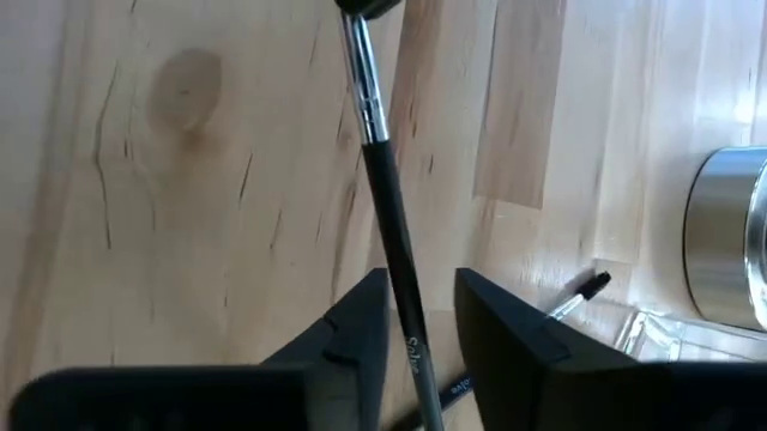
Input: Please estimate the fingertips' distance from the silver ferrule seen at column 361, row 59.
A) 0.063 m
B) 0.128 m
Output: A
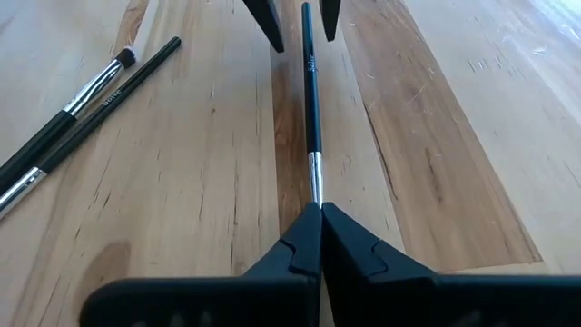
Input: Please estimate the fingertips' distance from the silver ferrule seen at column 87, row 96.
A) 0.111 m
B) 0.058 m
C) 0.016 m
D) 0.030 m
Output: A
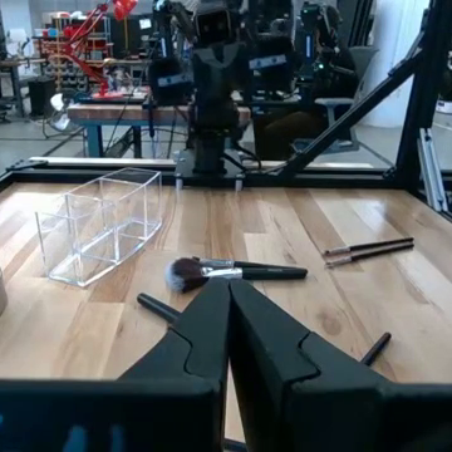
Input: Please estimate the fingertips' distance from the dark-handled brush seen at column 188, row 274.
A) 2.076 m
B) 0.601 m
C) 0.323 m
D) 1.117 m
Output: C
